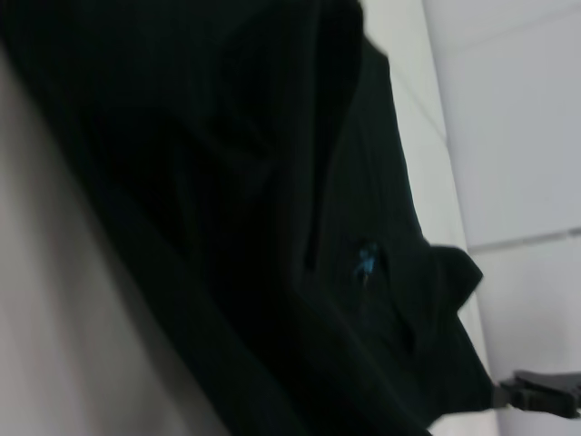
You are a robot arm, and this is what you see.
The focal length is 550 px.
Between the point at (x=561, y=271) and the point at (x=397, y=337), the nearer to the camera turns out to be the point at (x=397, y=337).
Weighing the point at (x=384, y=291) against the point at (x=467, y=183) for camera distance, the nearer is the point at (x=384, y=291).
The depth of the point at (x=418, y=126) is 0.769 metres.
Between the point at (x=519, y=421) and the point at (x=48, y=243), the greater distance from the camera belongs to the point at (x=519, y=421).
